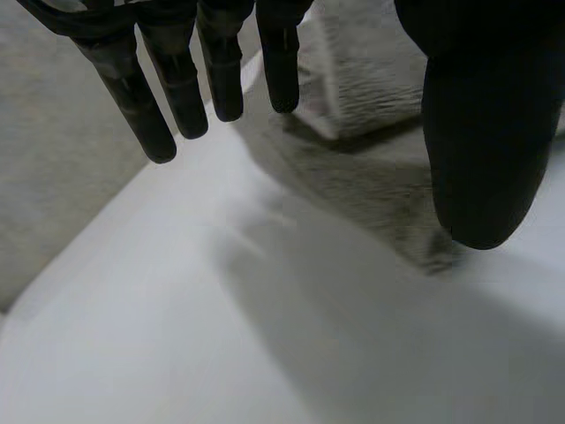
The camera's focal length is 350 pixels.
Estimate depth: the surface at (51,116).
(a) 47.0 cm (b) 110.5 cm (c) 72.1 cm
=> (a)
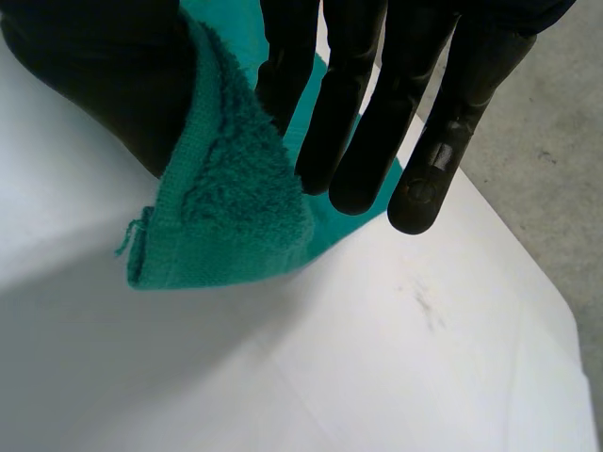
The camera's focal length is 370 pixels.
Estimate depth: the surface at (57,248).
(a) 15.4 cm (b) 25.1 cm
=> (a)
